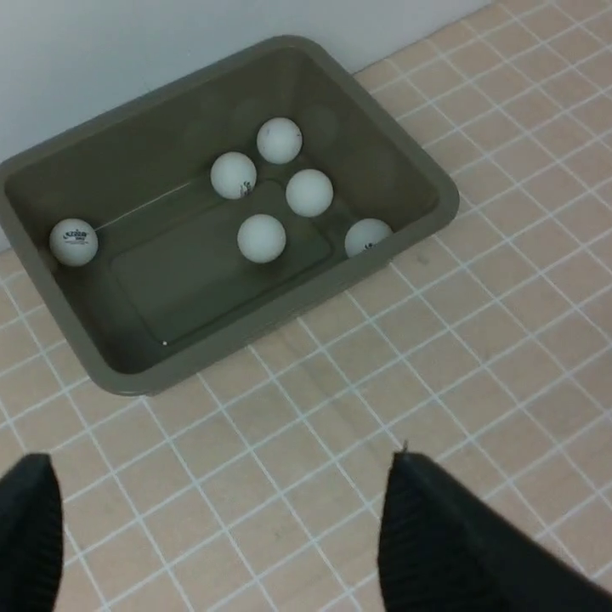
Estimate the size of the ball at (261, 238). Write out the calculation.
Real size ≈ 4.0 cm
Edge pixels: (261, 214), (261, 263)
Apparent size = 263 − 214 = 49 px
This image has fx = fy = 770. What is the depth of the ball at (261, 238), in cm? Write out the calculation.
Distance from the camera = focal length × real size / apparent size = 770 × 4.0 / 49 = 62.9 cm
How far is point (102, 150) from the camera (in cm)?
62.0
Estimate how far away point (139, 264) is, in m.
0.654
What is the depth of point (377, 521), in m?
0.543
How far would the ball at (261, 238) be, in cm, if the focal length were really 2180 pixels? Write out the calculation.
Distance from the camera = focal length × real size / apparent size = 2180 × 4.0 / 49 = 178.0 cm
